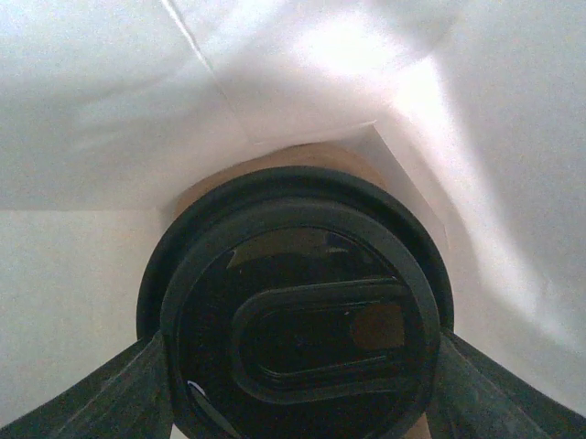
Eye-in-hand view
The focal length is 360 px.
[INFO] point (333, 362) distance from lens: 0.096 meters
[INFO] foreground pick, point (103, 291) vs point (138, 350): point (138, 350)
[INFO] point (98, 392) z distance from camera: 0.065 meters
[INFO] point (143, 317) range from camera: 0.102 meters
